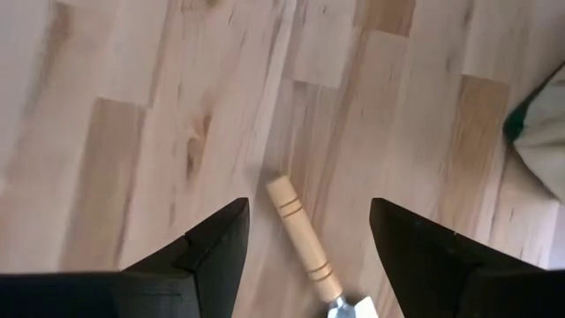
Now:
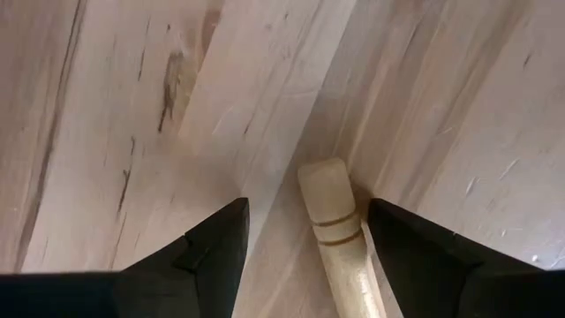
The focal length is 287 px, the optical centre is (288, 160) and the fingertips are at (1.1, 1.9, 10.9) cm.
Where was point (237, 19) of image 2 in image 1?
[220, 118]
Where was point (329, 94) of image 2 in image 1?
[270, 145]
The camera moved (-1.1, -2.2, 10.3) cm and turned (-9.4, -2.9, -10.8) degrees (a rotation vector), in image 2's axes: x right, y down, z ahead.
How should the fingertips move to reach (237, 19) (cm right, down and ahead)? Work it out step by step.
In image 1: (220, 118)
Lens distortion: small
With the camera's turn undone = (220, 118) rotated by (9.4, 2.9, 10.8) degrees = (246, 58)
Parallax in y = 58 - 19 = 39 px
Pixels from centre = 58 - 160 = -102 px
Depth = (focal length * move down - pixels from centre * move ahead) / parallax = (287 * (-2.2) - (-102) * 10.3) / 39 = (-631.4 - (-1050.6)) / 39 = 419.2 / 39 = 10.7 cm
Right of the camera = (x - centre x) * depth / focal length = (237 - 288) * 10.7 / 287 = -1.9 cm
Down from the camera = (y - centre y) * depth / focal length = (19 - 160) * 10.7 / 287 = -5.3 cm
From the fingertips = (right, down, depth) - fingertips = (-1.9, -5.3, 10.7) - (1.1, 1.9, 10.9) = (-3.0, -7.2, -0.2) cm
If I closed now, would that point be between the fingertips? no
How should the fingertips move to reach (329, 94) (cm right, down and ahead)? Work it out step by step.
In image 1: (270, 145)
Lens distortion: small
With the camera's turn undone = (270, 145) rotated by (9.4, 2.9, 10.8) degrees = (292, 95)
Parallax in x = 292 - 329 = -37 px
Pixels from centre = 292 - 288 = 4 px
Depth = (focal length * move right - pixels from centre * move ahead) / parallax = (287 * (-1.1) - 4 * 10.3) / (-37) = (-315.7 - 41.2) / (-37) = -356.9 / (-37) = 9.6 cm
Right of the camera = (x - centre x) * depth / focal length = (329 - 288) * 9.6 / 287 = 1.4 cm
Down from the camera = (y - centre y) * depth / focal length = (94 - 160) * 9.6 / 287 = -2.2 cm
From the fingertips = (right, down, depth) - fingertips = (1.4, -2.2, 9.6) - (1.1, 1.9, 10.9) = (0.3, -4.1, -1.3) cm
If I closed now, would that point be between the fingertips? no
